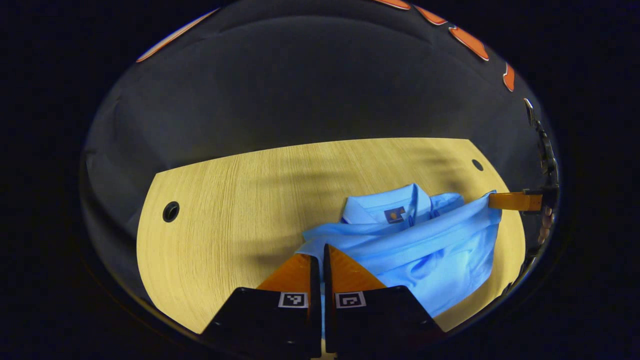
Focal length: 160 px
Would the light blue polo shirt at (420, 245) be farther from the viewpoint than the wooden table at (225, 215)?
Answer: no
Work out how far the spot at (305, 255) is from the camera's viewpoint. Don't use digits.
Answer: one hundred twenty-one millimetres
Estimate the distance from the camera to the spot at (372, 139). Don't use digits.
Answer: three hundred sixty-four millimetres
